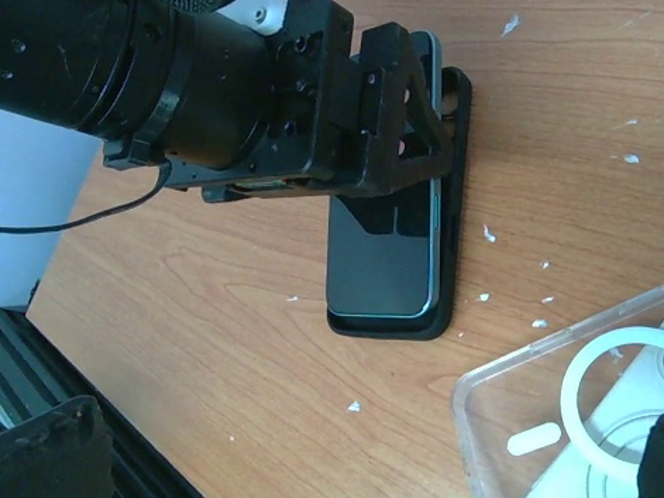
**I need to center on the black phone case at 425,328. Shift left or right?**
Right

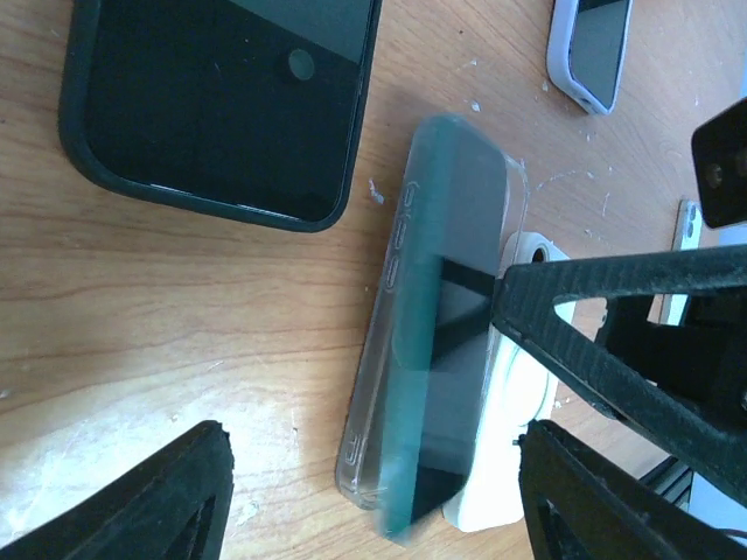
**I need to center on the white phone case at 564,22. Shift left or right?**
Right

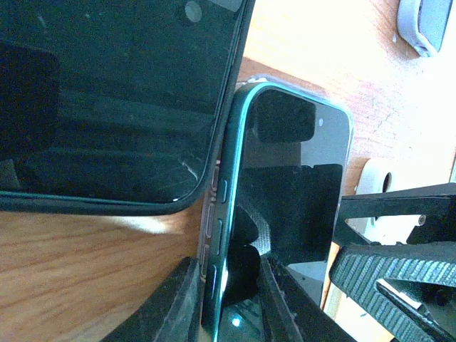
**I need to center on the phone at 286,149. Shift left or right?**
Right

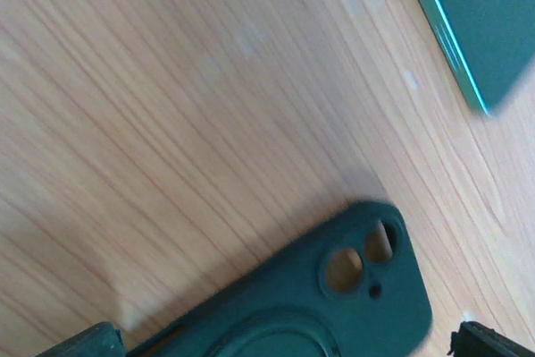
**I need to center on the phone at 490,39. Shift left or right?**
Right

